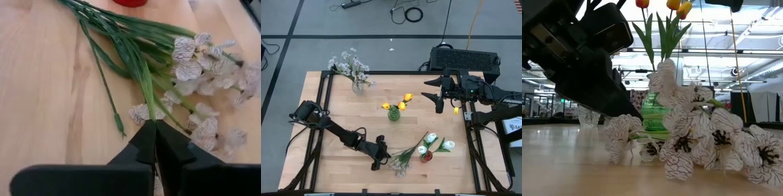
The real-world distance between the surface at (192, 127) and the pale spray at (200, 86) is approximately 4 cm.
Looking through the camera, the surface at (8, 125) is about 12 cm away.
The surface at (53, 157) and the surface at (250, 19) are 30 cm apart.
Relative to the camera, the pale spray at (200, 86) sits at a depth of 15 cm.
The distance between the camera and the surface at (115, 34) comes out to 16 cm.
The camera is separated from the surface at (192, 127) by 14 cm.
